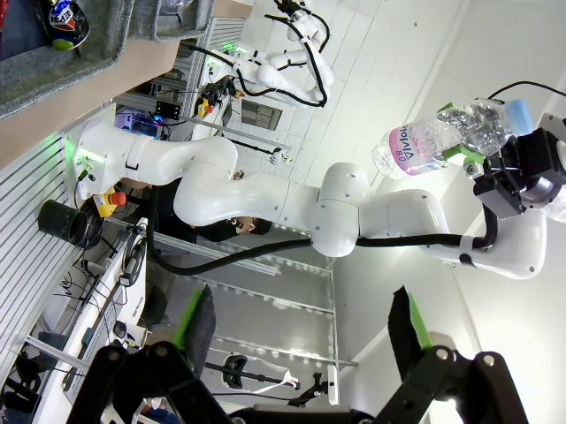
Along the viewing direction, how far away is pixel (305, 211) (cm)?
70.2 centimeters

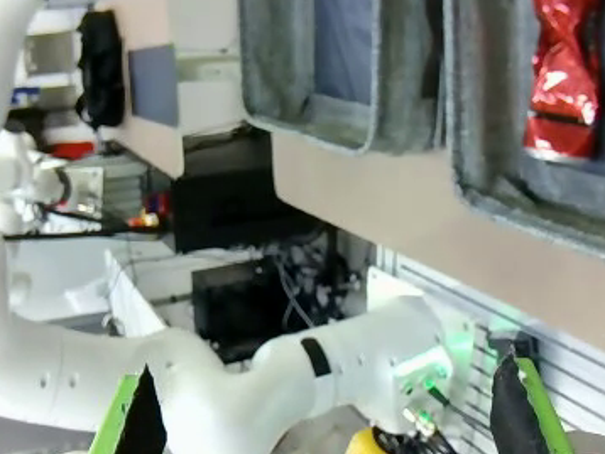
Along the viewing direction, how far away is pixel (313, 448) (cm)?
280.9 centimeters

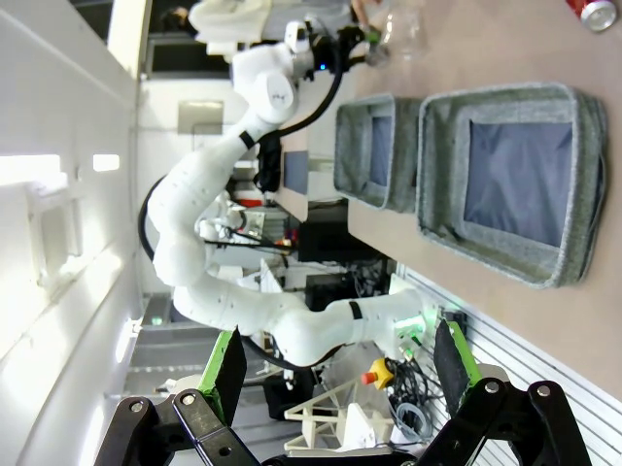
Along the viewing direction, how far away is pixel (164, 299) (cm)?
536.9 centimeters

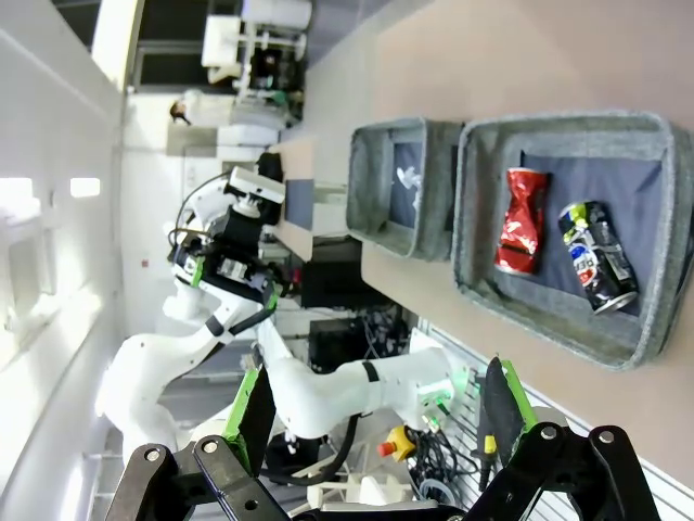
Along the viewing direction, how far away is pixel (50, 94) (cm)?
233.2 centimeters

